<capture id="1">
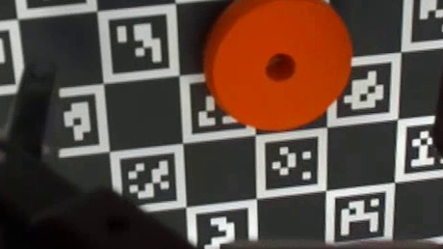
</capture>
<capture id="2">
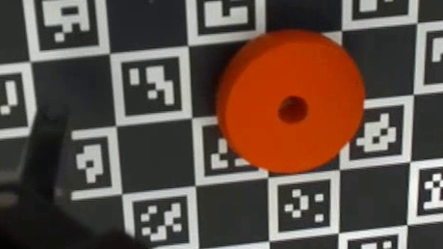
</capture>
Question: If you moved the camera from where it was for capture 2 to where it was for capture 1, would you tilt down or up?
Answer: Down.

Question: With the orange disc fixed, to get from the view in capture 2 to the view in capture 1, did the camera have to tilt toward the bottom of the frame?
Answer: Yes.

